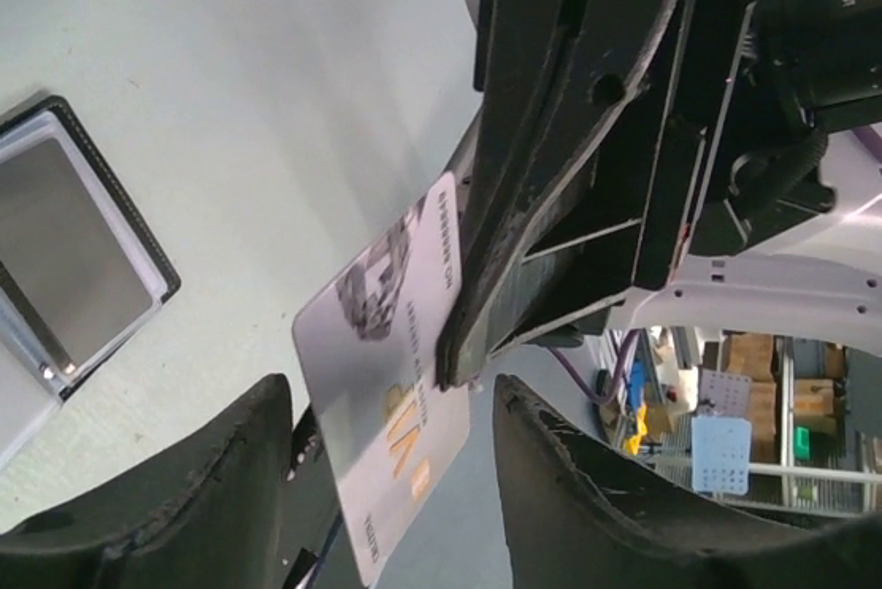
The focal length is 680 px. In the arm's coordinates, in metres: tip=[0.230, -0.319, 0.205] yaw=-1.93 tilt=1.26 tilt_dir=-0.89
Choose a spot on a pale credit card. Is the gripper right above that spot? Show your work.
Pale credit card: at (379, 381)
Going straight down, the gripper lands at: (389, 385)
Gap right in the picture: about -0.010 m
Gap up in the picture: about 0.002 m
Picture right, in the arm's axes = (cos(yaw), sin(yaw)) = (cos(-1.93), sin(-1.93)) = (-0.352, -0.936)
Picture up, in the arm's axes = (-sin(yaw), cos(yaw)) = (0.936, -0.352)
Move = gap right * picture right + gap up * picture up = -0.010 * (-0.352, -0.936) + 0.002 * (0.936, -0.352) = (0.005, 0.009) m
New position = tip + move = (0.230, -0.319) + (0.005, 0.009) = (0.235, -0.310) m
Distance to move = sqrt(0.005^2 + 0.009^2) = 0.010 m
Lined up (within 0.02 m)? 0.010 < 0.02, so yes
